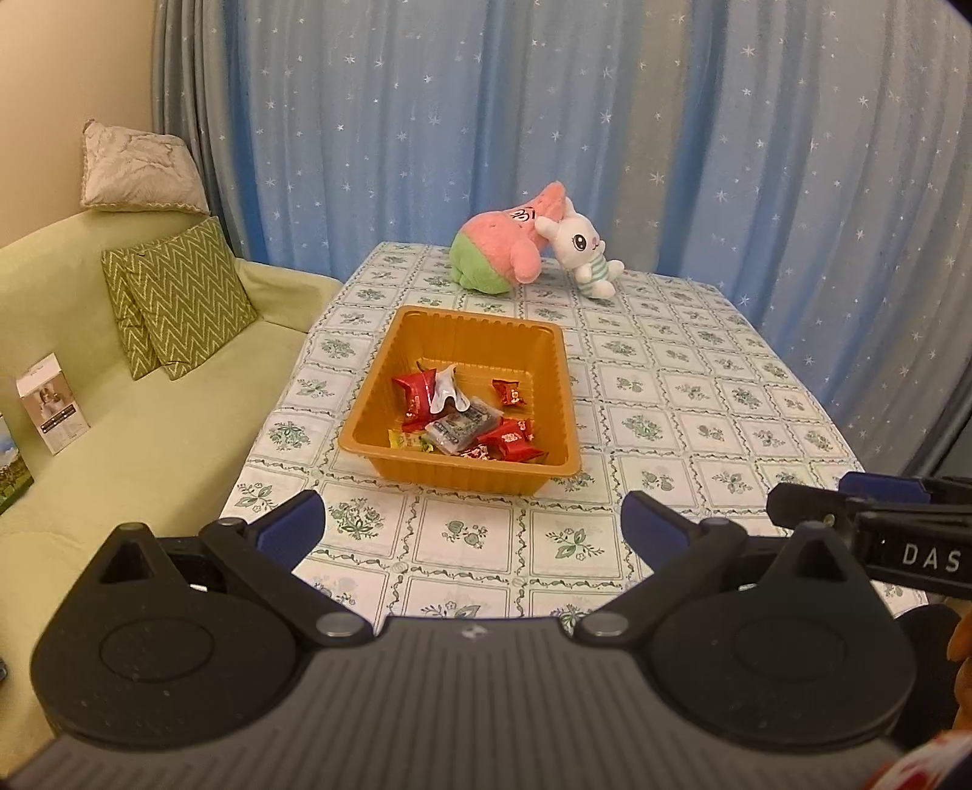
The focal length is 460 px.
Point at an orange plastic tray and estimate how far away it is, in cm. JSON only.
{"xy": [487, 347], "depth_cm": 59.6}
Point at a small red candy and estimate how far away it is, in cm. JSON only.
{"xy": [420, 385], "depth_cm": 49.7}
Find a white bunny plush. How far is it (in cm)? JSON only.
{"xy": [578, 248], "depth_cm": 75.0}
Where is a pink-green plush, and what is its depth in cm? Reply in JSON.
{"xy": [494, 253], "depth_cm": 72.1}
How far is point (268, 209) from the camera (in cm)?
129.0
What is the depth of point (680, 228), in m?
0.977
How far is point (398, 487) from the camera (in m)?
0.429
